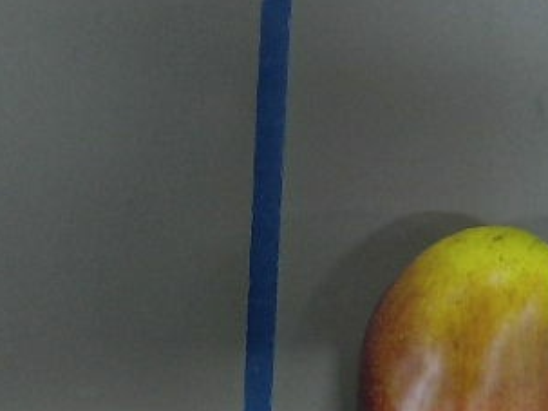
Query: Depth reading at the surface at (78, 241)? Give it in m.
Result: Approx. 0.275 metres
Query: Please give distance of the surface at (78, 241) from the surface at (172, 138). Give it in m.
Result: Approx. 0.045 metres
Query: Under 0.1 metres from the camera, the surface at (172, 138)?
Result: Nope
